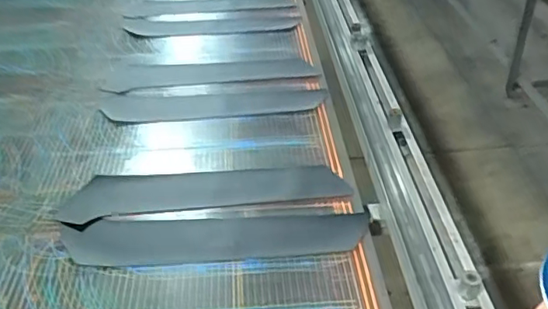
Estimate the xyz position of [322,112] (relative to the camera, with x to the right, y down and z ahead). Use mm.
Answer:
(98, -84, 1153)

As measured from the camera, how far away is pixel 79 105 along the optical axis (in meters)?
1.290

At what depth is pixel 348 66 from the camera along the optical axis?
4.039 ft

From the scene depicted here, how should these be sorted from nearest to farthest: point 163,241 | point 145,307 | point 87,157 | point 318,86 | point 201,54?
point 145,307, point 163,241, point 87,157, point 318,86, point 201,54

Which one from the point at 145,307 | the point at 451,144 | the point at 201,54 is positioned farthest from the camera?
the point at 451,144

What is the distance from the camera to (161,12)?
2.016m

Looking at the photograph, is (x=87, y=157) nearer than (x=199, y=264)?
No

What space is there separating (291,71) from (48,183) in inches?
23.63

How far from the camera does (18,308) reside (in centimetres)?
78.6

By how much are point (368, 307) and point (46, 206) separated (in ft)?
1.858

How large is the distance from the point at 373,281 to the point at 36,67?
1.112 metres

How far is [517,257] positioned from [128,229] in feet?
4.721

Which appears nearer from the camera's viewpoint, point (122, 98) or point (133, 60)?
point (122, 98)

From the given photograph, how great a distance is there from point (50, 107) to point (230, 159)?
511 mm

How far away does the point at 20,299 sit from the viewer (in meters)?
0.799

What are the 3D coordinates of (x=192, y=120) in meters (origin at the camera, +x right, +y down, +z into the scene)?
(-0.173, -0.071, 1.204)

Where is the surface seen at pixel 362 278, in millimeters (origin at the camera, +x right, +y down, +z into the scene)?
(126, 176, 807)

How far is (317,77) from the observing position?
50.62 inches

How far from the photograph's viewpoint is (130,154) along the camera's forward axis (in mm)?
1115

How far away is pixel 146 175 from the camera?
1.024 metres

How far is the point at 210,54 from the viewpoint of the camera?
4.916 ft

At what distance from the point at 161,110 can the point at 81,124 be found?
0.567 feet

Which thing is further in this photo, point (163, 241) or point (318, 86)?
point (318, 86)
